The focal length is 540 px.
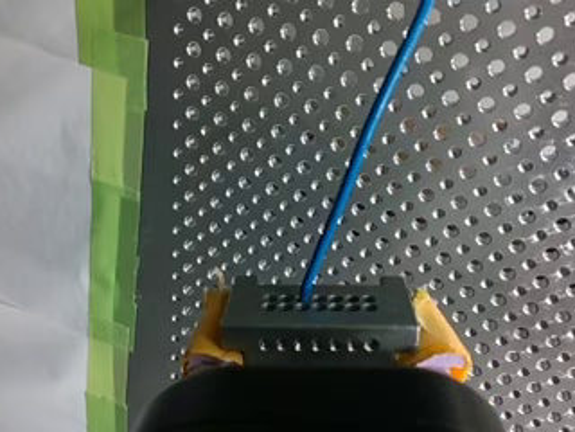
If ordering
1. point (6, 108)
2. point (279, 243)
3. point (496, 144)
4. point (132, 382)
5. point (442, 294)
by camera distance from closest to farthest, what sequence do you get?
1. point (496, 144)
2. point (442, 294)
3. point (279, 243)
4. point (6, 108)
5. point (132, 382)

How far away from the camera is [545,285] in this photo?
1.100ft

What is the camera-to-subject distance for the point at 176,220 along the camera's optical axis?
0.401 meters

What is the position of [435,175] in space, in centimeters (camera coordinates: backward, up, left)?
(-32.8, 2.5, -9.1)

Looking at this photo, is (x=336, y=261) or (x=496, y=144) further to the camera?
(x=336, y=261)

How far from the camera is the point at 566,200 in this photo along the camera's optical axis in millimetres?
309

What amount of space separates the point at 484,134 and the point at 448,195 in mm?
43

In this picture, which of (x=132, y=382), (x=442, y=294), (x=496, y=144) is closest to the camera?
(x=496, y=144)

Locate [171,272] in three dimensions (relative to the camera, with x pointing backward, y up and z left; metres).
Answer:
(-0.422, -0.044, 0.090)

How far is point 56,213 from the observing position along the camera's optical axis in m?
0.440

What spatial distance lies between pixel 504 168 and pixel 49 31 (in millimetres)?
307

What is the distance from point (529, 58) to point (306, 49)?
124mm

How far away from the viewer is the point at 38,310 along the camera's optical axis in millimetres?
495

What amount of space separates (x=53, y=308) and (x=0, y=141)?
150mm

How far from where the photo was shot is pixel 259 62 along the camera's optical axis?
1.101 feet

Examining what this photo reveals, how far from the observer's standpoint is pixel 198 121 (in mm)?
363

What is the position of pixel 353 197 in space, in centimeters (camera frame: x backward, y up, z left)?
(-35.0, 1.2, -4.3)

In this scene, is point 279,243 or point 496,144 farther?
point 279,243

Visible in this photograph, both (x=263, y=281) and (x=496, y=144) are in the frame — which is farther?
(x=263, y=281)

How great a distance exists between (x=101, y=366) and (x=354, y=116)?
32.7 centimetres

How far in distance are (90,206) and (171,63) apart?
137 millimetres

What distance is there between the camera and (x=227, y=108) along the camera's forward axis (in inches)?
13.91

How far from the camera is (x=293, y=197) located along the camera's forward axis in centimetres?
36.4
